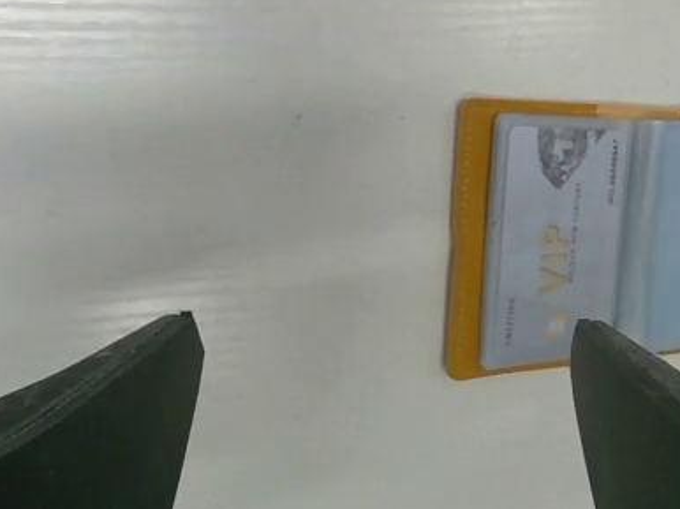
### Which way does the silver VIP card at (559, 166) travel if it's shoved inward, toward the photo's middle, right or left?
Left

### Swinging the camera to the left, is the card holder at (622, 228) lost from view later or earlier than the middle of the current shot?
Earlier

